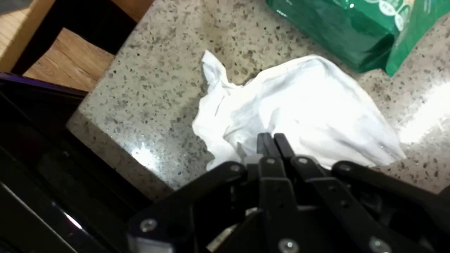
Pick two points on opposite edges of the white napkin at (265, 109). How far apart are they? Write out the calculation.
True span ≈ 12.5 cm
Edge pixels: (198, 110), (377, 108)
Span in the image = √((377 − 198)² + (110 − 108)²) = 179 px
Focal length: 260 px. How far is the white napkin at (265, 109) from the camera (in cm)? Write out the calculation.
Depth = focal length × true span / span in the image = 260 × 12.5 / 179 = 18.2 cm
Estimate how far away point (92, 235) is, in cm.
13.9
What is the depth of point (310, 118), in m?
0.183
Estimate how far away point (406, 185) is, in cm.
10.2
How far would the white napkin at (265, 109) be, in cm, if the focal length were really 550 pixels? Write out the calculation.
Depth = focal length × true span / span in the image = 550 × 12.5 / 179 = 38.4 cm
